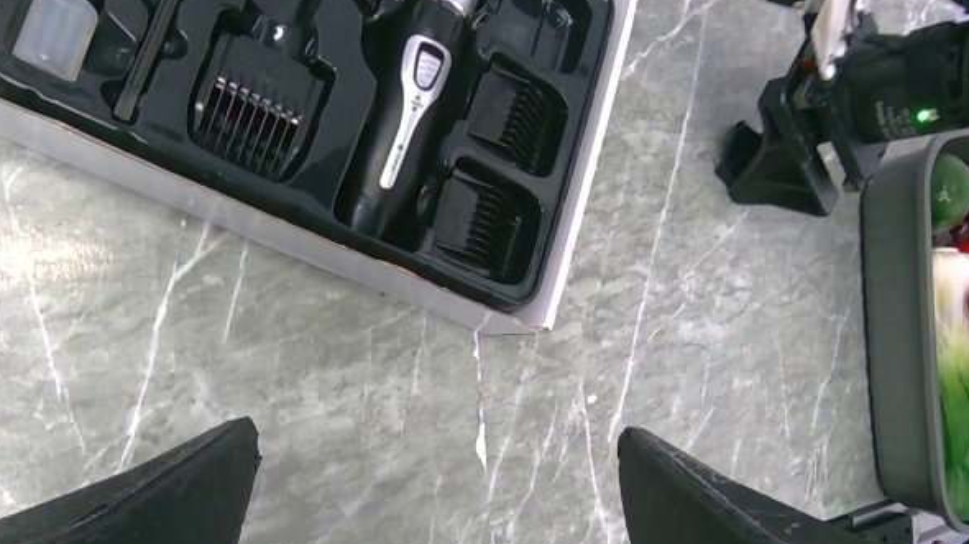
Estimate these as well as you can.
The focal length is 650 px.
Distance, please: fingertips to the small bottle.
218 millimetres
